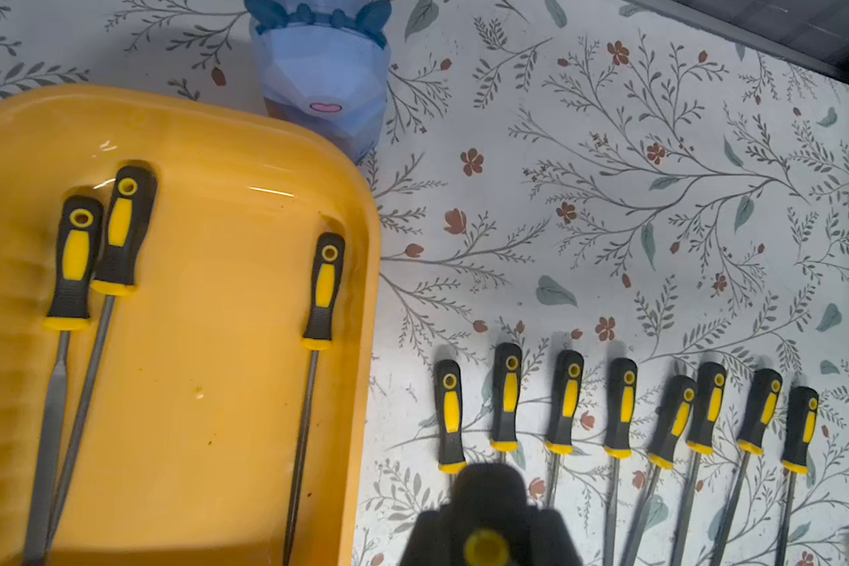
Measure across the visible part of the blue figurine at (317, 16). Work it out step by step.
True size ≈ 5.3 cm
Edge pixels: (250, 15), (389, 19)
Size in pixels = √((389 − 250)² + (19 − 15)²) = 139 px
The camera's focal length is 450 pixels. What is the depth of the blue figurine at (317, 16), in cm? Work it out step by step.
Depth = focal length × true size ÷ size in pixels = 450 × 5.3 ÷ 139 = 17.2 cm
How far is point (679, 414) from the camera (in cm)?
31.1
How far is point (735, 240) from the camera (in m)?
0.359
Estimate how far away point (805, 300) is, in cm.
37.5
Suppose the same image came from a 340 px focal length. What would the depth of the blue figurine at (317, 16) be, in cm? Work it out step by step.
Depth = focal length × true size ÷ size in pixels = 340 × 5.3 ÷ 139 = 13.0 cm
